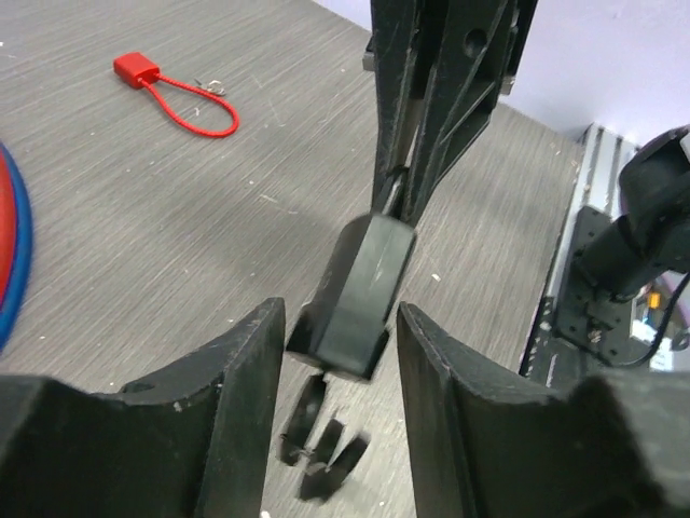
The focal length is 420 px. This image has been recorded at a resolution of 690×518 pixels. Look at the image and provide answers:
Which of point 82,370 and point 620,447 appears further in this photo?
point 82,370

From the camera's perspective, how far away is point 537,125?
591 mm

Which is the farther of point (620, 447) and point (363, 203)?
point (363, 203)

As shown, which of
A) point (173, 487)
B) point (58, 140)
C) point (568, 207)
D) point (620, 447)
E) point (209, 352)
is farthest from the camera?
point (568, 207)

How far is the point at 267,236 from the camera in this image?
14.52 inches

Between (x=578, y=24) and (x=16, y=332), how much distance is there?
704mm

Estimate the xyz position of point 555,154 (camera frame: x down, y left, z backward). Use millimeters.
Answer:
(-141, -280, -558)

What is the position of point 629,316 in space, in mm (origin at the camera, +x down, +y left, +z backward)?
(54, -275, -405)

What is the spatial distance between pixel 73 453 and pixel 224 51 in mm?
562

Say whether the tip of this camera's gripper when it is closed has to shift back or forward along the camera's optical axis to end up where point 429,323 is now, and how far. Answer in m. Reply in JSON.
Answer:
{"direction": "back", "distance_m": 0.030}

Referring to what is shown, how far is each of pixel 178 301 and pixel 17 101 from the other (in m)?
0.27

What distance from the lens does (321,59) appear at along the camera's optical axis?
0.55m

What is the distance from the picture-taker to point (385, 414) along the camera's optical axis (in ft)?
0.99

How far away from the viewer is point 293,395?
295 millimetres

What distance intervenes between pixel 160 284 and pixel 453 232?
0.904 ft

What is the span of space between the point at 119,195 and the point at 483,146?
41.4cm

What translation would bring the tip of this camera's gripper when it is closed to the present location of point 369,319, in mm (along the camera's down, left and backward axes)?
(2, -10, 17)

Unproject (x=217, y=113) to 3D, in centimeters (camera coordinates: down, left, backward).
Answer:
(-15.5, 13.6, -44.5)

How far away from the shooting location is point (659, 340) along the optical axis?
0.34 metres

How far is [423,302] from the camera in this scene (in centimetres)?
36.8

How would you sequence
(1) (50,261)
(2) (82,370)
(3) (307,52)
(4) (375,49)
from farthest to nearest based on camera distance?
1. (3) (307,52)
2. (1) (50,261)
3. (2) (82,370)
4. (4) (375,49)

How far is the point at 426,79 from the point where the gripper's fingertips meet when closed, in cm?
10.4

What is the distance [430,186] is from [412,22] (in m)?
0.07

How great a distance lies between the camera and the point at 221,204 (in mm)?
377

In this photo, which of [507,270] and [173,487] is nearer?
[173,487]

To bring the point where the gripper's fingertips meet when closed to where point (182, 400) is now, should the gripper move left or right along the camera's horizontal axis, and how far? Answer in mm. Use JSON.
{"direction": "left", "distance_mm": 21}

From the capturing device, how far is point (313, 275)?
357 millimetres
